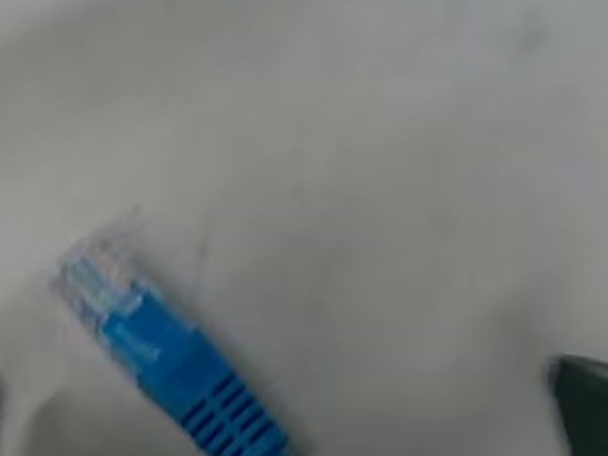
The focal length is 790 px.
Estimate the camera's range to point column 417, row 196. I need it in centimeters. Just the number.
13.0
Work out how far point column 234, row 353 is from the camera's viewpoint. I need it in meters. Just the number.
0.113
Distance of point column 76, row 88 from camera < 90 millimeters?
no
